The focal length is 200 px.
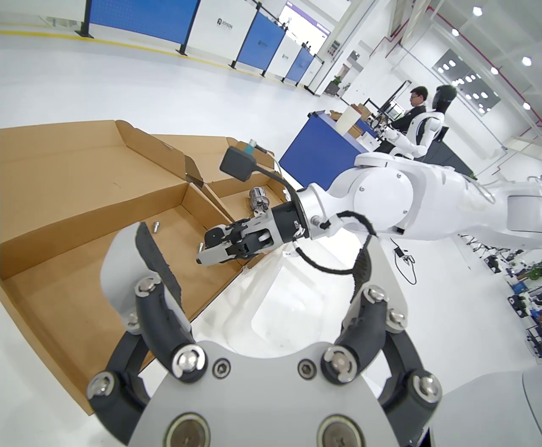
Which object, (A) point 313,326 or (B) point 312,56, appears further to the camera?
(B) point 312,56

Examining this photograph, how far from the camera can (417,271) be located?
8.845ft

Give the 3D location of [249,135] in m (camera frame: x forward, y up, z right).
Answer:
(2.345, 1.078, -0.147)

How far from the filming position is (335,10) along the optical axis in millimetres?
5382

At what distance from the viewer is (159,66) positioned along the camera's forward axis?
2.236 meters

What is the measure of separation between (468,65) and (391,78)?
231.2 cm

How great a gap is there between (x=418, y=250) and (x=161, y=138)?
3.945 metres

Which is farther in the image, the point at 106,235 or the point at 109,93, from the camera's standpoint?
the point at 109,93

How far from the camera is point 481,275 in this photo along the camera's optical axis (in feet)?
14.622

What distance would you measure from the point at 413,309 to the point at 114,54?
4.061m

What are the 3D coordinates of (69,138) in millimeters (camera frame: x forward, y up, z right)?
(360, 170, -366)

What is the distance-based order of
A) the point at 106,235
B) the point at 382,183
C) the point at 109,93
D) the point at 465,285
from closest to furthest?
the point at 382,183
the point at 106,235
the point at 109,93
the point at 465,285

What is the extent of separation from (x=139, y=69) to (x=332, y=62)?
6.510 metres

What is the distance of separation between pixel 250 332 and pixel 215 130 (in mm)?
2047

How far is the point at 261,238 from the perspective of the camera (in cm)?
26.6

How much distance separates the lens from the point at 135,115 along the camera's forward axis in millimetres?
1482

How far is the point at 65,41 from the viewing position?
1594 millimetres

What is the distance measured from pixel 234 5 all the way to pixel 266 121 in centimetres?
187.7

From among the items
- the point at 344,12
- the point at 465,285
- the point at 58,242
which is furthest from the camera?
the point at 344,12

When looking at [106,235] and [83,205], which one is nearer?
[83,205]

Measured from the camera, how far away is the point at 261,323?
0.394m

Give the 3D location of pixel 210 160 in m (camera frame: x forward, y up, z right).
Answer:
(0.601, 0.201, -0.153)

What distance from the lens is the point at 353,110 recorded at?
3.000ft
